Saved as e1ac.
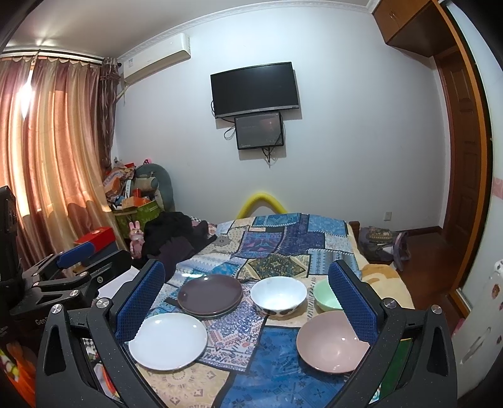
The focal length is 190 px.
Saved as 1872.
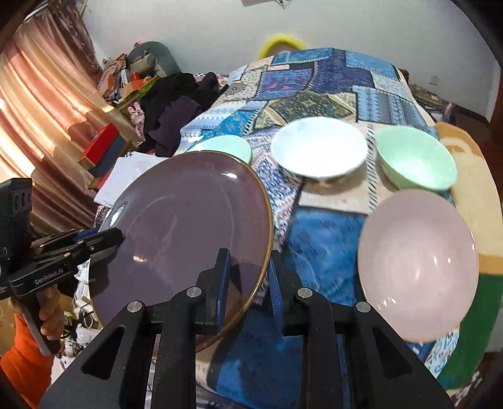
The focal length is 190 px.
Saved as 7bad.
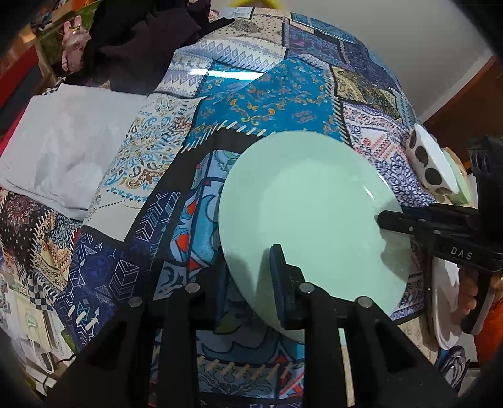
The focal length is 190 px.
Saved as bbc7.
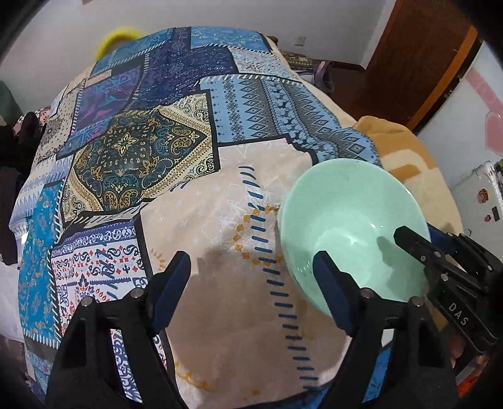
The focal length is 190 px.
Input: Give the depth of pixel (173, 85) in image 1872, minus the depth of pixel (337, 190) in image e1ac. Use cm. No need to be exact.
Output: -94
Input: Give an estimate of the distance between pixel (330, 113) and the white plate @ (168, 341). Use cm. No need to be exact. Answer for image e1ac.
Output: 177
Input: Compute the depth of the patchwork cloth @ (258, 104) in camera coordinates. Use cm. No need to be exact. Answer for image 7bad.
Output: 20
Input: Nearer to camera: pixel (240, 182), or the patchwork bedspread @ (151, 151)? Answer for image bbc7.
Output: pixel (240, 182)
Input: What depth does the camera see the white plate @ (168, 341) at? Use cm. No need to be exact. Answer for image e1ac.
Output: 35
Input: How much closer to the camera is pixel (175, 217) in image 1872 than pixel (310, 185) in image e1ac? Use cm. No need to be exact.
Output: 146
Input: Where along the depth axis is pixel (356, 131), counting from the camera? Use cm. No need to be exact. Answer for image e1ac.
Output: 139
